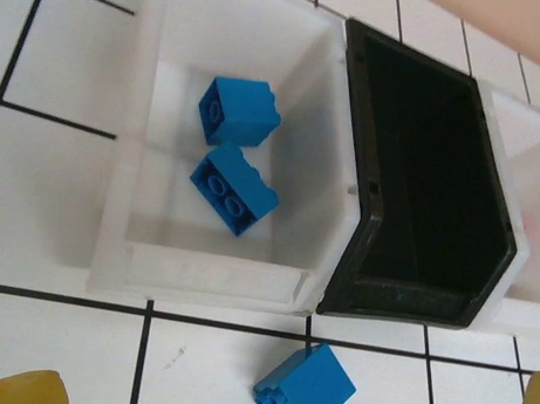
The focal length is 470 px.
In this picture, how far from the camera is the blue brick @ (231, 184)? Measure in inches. 10.3 inches
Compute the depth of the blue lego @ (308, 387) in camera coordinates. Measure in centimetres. 24.3 centimetres
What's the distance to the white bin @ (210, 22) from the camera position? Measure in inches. 10.8 inches
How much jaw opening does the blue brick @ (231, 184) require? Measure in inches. 1.8 inches
